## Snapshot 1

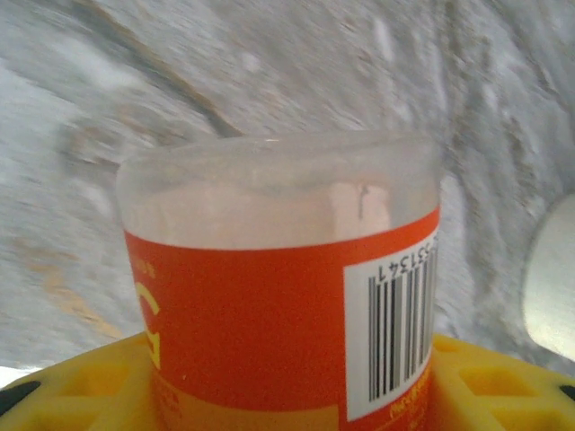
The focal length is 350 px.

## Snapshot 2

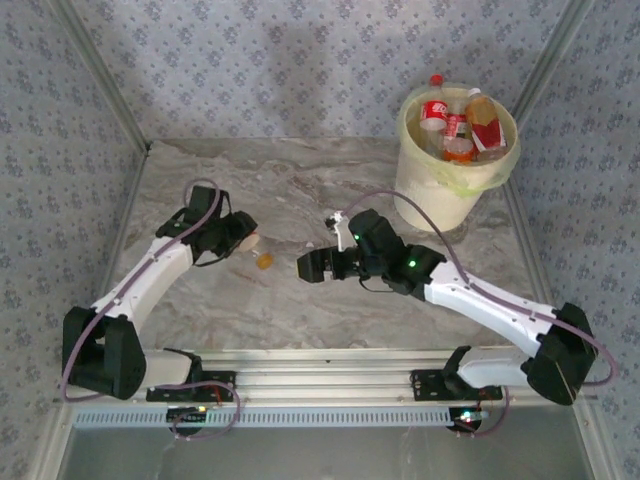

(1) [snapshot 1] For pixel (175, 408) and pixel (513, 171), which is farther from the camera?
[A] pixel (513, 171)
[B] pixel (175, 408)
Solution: A
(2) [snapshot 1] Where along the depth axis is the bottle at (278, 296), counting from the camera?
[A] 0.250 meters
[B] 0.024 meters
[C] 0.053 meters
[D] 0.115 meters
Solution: C
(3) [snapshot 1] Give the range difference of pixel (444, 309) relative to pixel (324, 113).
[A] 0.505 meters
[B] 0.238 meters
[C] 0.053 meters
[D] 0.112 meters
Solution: D
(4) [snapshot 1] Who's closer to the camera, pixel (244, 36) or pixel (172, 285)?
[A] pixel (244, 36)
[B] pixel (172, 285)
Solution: B
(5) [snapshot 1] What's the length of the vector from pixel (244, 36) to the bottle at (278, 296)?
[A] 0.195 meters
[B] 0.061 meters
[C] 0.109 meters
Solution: A
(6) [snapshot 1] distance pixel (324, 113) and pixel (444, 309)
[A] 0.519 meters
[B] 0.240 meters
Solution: B
